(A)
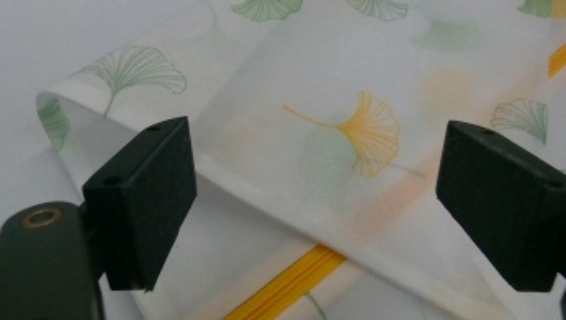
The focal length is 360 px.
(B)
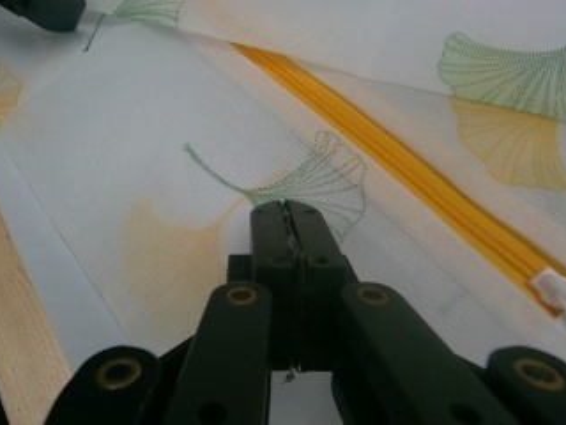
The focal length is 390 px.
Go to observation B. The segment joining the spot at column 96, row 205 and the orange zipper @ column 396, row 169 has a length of 10 cm.
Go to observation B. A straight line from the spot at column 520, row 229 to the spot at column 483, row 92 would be 5 cm long.
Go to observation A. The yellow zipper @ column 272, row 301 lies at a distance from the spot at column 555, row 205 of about 11 cm.
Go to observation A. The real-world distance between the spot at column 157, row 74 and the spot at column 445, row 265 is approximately 16 cm.
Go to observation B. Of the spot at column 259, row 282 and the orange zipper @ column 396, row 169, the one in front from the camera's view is the spot at column 259, row 282.
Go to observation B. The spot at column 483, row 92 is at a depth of 13 cm.
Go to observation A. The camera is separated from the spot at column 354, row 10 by 26 cm.
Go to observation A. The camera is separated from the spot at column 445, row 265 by 15 cm.
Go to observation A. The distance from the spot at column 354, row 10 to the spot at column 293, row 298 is 21 cm.
